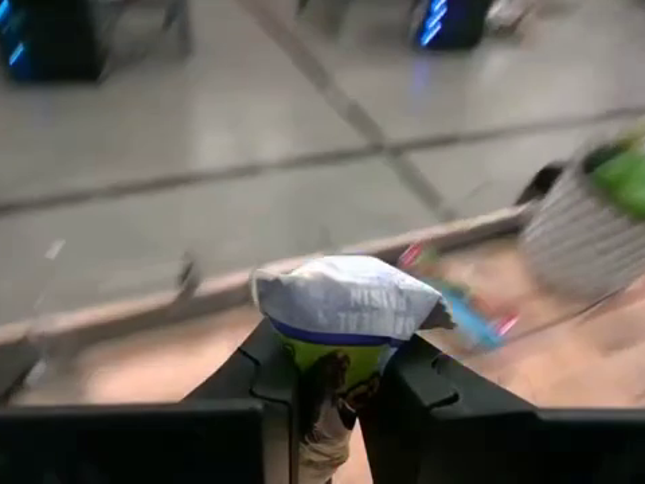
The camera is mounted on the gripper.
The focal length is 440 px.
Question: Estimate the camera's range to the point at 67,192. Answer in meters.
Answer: ~1.71m

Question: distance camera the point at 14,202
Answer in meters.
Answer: ~1.63m

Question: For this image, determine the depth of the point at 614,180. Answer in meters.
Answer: ~0.47m

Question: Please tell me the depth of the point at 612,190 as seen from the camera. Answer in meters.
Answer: ~0.47m

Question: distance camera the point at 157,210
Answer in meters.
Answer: ~1.72m

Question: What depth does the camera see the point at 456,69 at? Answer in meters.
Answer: ~3.30m

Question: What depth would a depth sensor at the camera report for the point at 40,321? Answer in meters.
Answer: ~0.39m

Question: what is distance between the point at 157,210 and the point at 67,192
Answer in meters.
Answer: ~0.38m

